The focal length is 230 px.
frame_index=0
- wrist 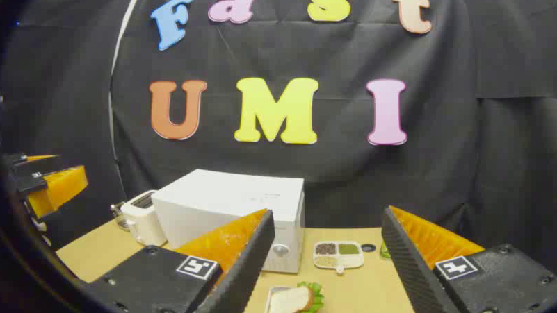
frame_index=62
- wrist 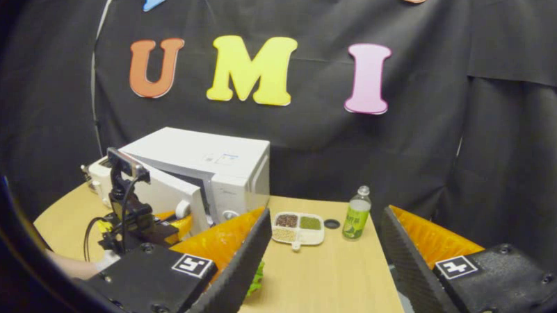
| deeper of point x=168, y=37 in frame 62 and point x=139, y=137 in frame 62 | Point x=139, y=137 in frame 62. |
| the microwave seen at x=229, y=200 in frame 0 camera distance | 0.596 meters. |
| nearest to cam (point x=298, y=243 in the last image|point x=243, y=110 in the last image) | Point x=298, y=243 in the last image. |
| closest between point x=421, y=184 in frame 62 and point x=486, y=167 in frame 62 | Point x=486, y=167 in frame 62. |
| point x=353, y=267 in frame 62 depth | 0.502 meters. |
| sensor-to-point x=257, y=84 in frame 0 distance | 0.896 meters. |
